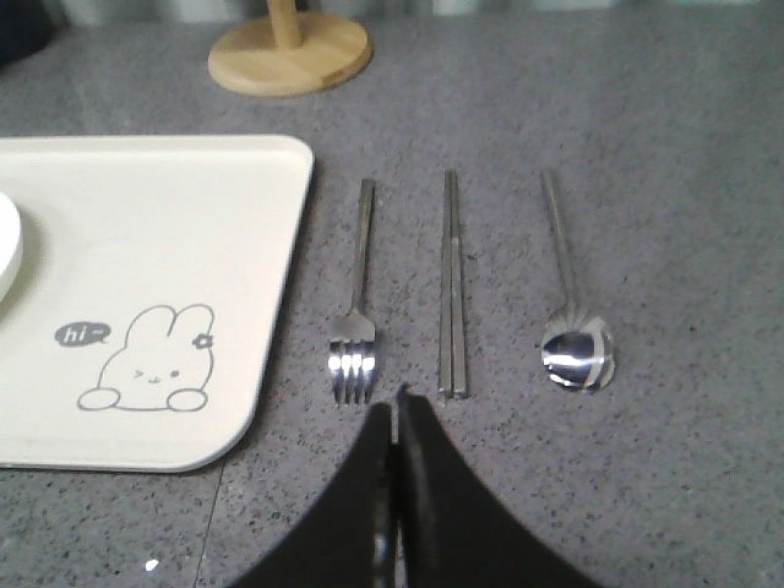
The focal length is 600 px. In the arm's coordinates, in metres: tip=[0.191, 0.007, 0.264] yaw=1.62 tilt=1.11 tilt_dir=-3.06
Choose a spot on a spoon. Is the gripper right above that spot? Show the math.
Spoon: at (578, 358)
Spot straight below the gripper: below the image
Error right in the image ≈ 0.083 m
Error up in the image ≈ 0.128 m
Image right, in the arm's axes = (cos(yaw), sin(yaw)) = (cos(1.62), sin(1.62)) = (-0.049, 0.999)
Image up, in the arm's axes = (-sin(yaw), cos(yaw)) = (-0.999, -0.049)
Move = error right × image right + error up × image up = 0.083 × (-0.049, 0.999) + 0.128 × (-0.999, -0.049) = (-0.132, 0.077) m
New position = tip + move = (0.191, 0.007) + (-0.132, 0.077) = (0.059, 0.084) m
Distance to move = √((-0.132)² + 0.077²) = 0.153 m
Lined up (within 0.02 m)? 0.153 ≥ 0.02, so no
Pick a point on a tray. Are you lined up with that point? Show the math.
Tray: at (140, 305)
Spot straight below the gripper: below the image
Error right in the image ≈ -0.161 m
Error up in the image ≈ 0.177 m
Image right, in the arm's axes = (cos(yaw), sin(yaw)) = (cos(1.62), sin(1.62)) = (-0.049, 0.999)
Image up, in the arm's axes = (-sin(yaw), cos(yaw)) = (-0.999, -0.049)
Move = error right × image right + error up × image up = -0.161 × (-0.049, 0.999) + 0.177 × (-0.999, -0.049) = (-0.169, -0.170) m
New position = tip + move = (0.191, 0.007) + (-0.169, -0.170) = (0.022, -0.163) m
Distance to move = √((-0.169)² + (-0.170)²) = 0.240 m
Lined up (within 0.02 m)? 0.240 ≥ 0.02, so no
